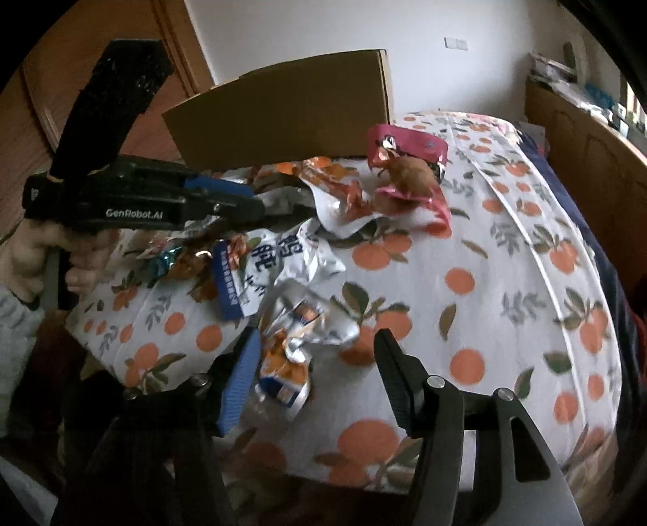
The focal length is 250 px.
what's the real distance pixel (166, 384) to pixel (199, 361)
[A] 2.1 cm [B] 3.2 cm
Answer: B
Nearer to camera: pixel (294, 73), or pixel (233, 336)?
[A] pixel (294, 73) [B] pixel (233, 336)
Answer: B
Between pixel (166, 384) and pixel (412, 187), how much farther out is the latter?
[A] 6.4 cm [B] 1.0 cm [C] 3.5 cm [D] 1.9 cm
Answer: C
